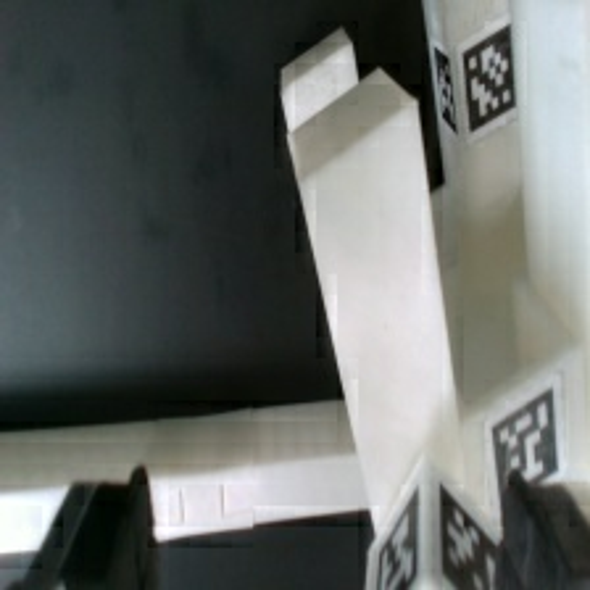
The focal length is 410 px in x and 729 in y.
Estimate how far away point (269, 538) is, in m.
0.252
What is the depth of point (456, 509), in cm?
11.1
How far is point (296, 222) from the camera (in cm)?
20.8
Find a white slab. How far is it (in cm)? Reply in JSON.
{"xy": [359, 161], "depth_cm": 10.2}
